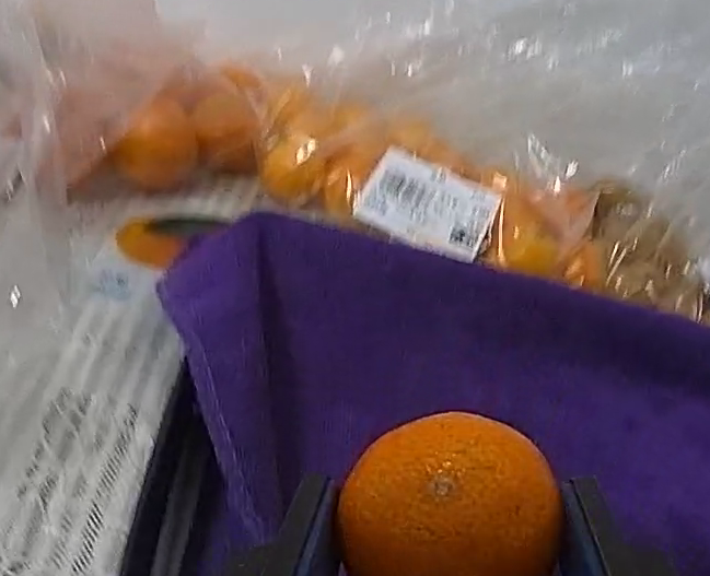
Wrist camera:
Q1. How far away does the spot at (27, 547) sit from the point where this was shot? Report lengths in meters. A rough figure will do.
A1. About 0.15 meters.

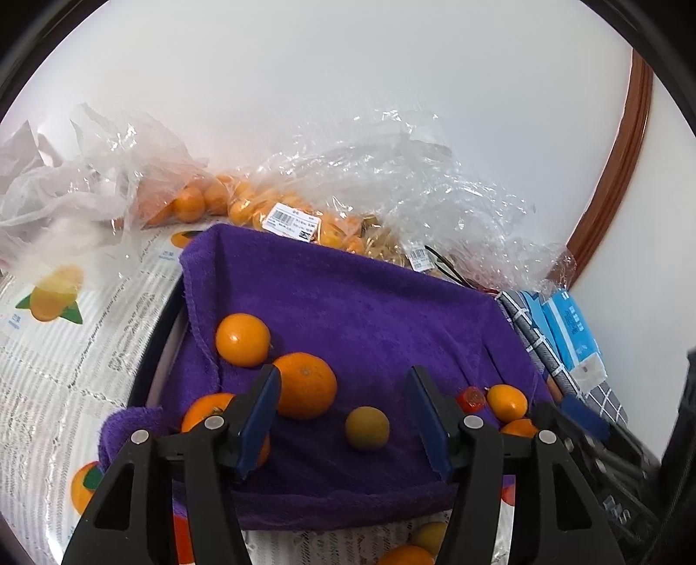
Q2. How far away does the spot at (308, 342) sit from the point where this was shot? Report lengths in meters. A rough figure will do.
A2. About 0.19 meters.

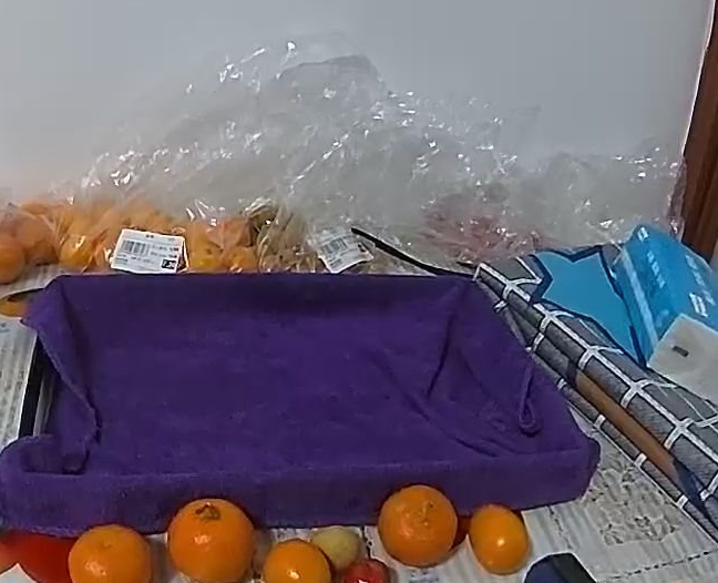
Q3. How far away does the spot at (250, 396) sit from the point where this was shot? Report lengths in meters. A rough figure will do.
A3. About 0.43 meters.

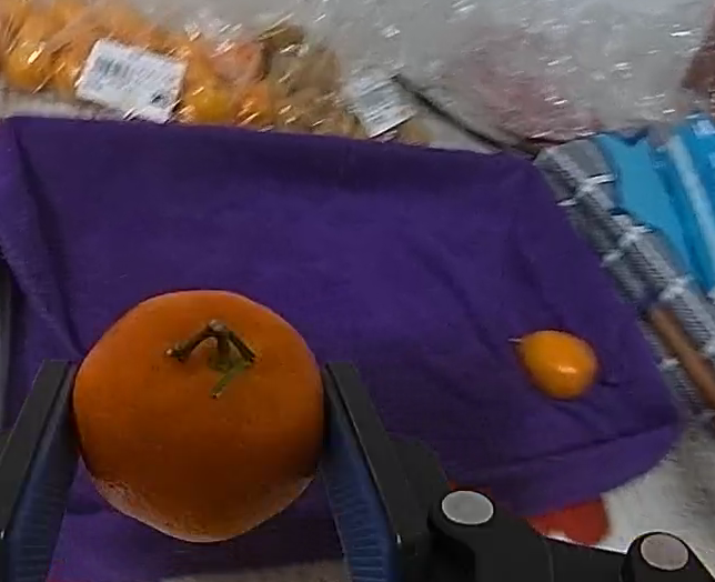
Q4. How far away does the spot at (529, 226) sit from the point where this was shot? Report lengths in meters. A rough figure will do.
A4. About 0.42 meters.

